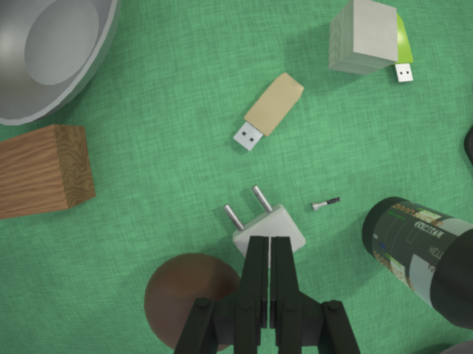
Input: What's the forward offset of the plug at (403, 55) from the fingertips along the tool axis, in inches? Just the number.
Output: 2.4
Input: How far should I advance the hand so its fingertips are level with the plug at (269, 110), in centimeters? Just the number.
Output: 3.8
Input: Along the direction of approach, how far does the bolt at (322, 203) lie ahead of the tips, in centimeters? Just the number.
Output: 3.2
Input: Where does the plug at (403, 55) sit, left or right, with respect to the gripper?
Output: right
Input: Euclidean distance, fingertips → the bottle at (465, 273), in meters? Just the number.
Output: 0.091
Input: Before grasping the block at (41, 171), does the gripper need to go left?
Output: Yes
